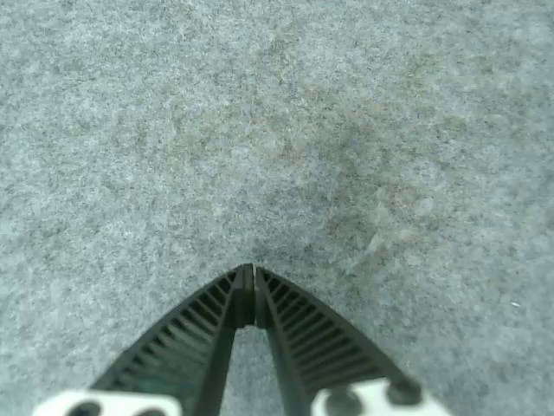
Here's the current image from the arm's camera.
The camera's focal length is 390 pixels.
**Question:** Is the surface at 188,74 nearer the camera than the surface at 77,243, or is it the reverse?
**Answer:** the surface at 77,243

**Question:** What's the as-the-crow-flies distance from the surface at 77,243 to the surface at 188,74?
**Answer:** 9.1cm

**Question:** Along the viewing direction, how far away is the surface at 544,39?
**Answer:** 20.6cm

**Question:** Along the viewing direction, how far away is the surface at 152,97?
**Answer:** 18.0cm

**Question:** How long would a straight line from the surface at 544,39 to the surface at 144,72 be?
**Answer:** 20.7cm

